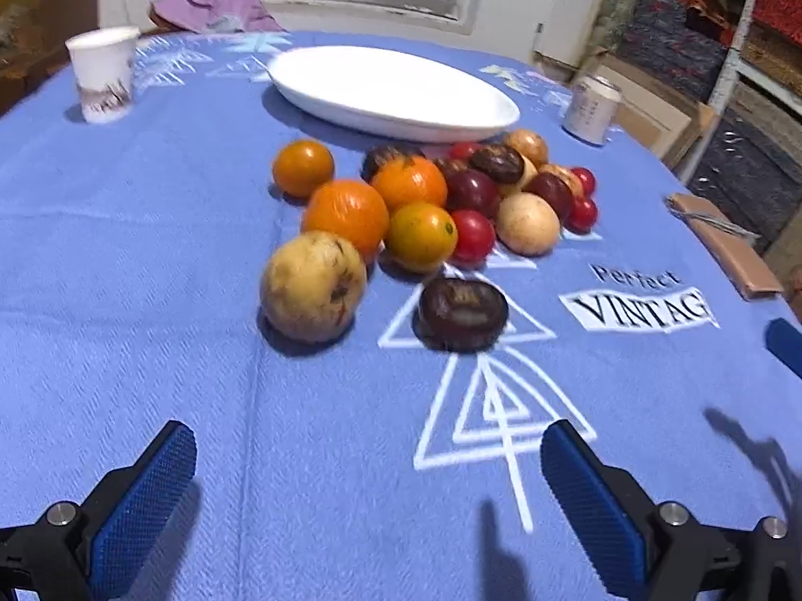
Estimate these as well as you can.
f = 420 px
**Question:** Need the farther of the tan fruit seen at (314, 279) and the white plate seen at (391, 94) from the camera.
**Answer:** The white plate

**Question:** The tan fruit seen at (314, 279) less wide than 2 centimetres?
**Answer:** No

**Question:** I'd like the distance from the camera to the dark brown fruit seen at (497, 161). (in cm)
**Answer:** 25.9 centimetres

